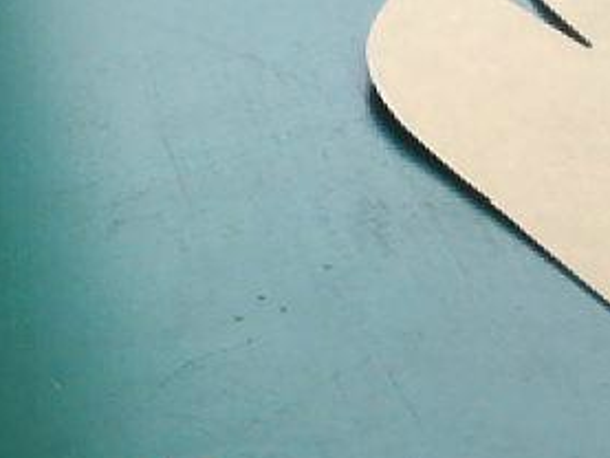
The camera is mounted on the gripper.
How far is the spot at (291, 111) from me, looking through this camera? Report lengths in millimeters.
It's roughly 493 millimeters from the lens.

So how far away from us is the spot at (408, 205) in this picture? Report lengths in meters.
Approximately 0.433 meters.

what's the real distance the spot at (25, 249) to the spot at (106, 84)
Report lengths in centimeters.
I get 12.8 centimeters.

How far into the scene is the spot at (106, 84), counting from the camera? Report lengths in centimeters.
I'd estimate 52.2 centimeters.

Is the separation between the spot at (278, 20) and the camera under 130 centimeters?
yep

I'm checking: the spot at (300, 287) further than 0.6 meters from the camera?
nope

